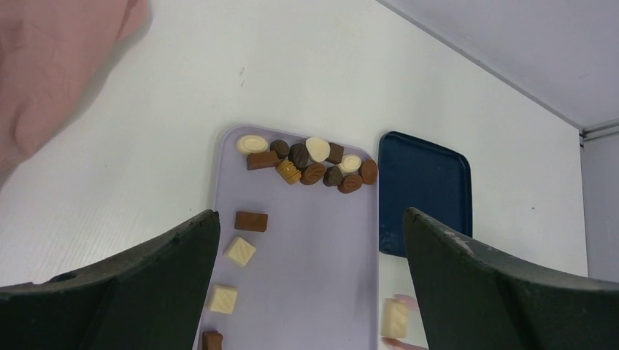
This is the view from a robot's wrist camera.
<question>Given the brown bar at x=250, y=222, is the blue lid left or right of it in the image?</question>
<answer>right</answer>
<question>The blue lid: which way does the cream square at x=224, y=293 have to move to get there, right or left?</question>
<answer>right</answer>
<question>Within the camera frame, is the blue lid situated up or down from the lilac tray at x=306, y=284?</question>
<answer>up</answer>
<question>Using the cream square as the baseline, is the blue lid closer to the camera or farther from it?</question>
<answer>farther</answer>
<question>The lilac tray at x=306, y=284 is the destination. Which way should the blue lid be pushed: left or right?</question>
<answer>left</answer>
